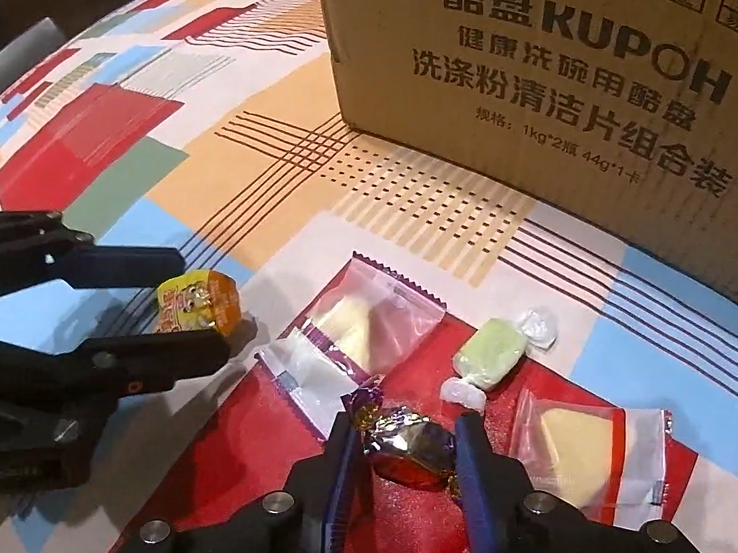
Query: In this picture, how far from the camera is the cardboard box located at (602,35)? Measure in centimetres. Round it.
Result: 10 cm
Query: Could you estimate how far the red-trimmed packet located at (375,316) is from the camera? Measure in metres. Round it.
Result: 0.15 m
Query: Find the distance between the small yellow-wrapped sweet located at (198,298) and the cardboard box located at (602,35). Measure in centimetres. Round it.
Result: 17 cm
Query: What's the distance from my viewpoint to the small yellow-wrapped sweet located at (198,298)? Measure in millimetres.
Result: 141 mm
